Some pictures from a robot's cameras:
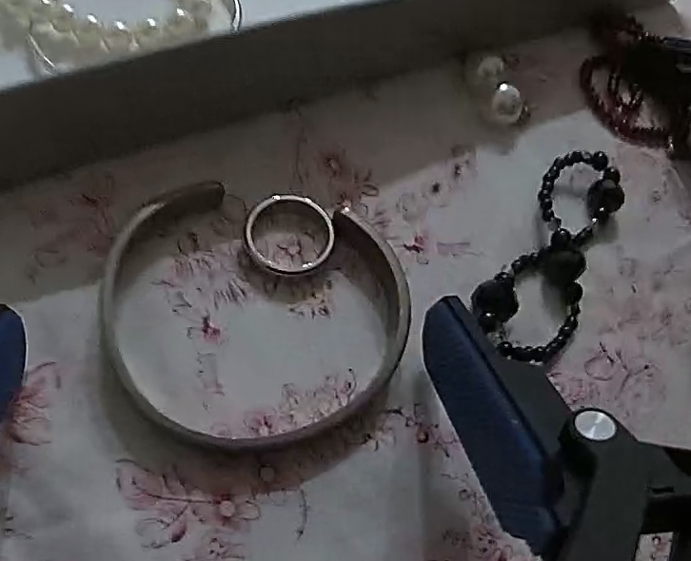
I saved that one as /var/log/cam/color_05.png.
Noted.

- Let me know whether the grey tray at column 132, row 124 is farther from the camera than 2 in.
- Yes.
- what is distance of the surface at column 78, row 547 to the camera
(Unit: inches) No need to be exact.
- I'd say 4 in.
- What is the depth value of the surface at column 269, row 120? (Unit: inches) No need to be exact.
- The camera is 6 in from the surface at column 269, row 120.
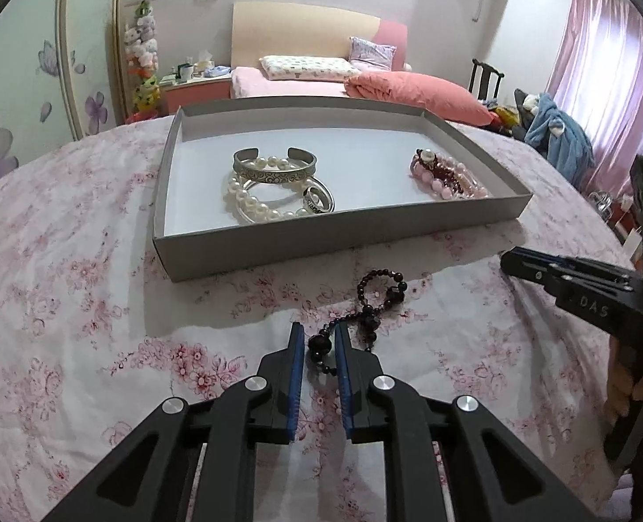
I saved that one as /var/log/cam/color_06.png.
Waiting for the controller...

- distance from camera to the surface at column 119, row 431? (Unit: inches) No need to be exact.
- 3 in or so.
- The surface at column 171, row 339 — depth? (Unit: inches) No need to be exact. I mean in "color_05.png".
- Around 5 in.
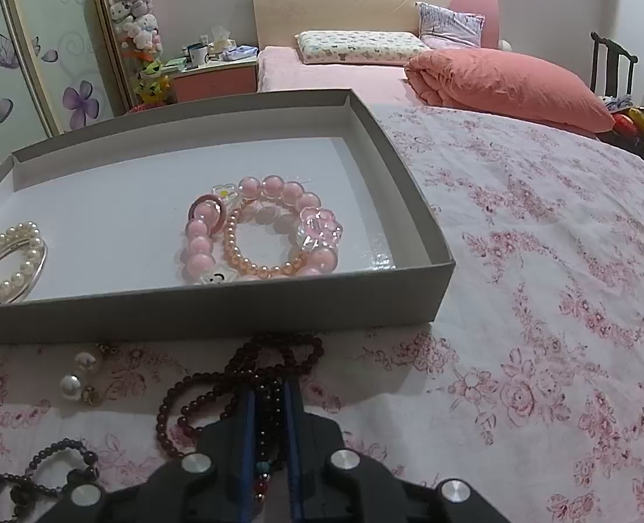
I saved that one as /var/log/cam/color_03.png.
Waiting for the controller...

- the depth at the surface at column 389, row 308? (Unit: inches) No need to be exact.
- The depth is 5 in.
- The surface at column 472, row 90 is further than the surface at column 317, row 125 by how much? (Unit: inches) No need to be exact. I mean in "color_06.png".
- It's 63 in deeper.
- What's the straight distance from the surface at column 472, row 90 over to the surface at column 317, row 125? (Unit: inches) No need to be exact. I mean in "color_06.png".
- Best guess: 102 in.
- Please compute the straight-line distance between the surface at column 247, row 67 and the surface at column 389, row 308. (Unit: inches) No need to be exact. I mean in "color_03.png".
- About 73 in apart.
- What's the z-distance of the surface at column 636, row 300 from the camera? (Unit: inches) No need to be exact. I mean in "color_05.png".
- Its depth is about 6 in.
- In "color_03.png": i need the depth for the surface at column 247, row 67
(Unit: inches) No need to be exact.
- About 64 in from the camera.
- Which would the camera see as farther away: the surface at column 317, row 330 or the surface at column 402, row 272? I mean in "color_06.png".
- It would be the surface at column 402, row 272.
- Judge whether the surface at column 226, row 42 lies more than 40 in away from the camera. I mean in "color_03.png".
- Yes.
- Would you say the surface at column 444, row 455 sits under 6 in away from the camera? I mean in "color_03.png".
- Yes.
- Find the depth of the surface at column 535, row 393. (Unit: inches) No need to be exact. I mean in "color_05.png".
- About 4 in from the camera.
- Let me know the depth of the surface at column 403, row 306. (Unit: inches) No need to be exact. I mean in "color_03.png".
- Around 5 in.
